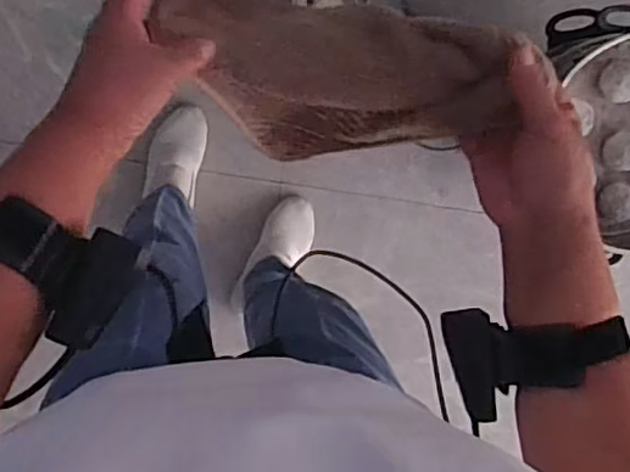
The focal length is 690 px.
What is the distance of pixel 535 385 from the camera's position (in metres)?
0.449

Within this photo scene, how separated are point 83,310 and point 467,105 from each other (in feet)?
0.983

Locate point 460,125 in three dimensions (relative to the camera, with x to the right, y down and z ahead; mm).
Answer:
(107, -83, 512)

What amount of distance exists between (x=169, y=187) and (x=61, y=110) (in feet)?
2.554

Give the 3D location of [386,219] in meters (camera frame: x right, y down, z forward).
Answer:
(0.141, -0.035, 1.371)

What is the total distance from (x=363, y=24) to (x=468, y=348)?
0.242m

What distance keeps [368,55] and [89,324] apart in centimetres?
27.5

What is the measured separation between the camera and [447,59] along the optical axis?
492 millimetres

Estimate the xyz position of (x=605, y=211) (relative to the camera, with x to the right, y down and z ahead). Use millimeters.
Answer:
(456, -42, 1100)

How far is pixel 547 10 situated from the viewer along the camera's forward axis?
1349 millimetres

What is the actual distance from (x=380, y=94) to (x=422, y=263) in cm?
88.4

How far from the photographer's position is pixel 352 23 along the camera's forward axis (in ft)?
1.650

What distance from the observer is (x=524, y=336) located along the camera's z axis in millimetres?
454

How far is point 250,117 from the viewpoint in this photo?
1.914ft

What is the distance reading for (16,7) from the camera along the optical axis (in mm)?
1236

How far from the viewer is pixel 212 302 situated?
4.552 ft

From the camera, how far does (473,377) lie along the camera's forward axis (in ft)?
1.520
